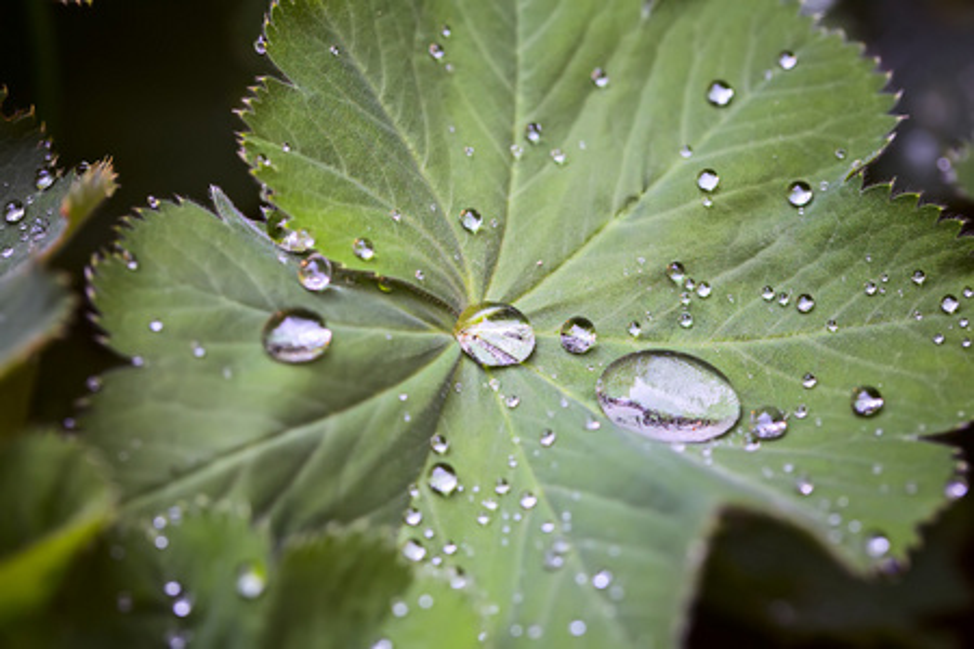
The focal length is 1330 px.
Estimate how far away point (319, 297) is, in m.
0.10
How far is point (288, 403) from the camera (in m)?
0.09
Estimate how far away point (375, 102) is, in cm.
10.6
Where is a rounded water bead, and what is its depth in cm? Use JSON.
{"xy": [667, 396], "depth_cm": 10.1}
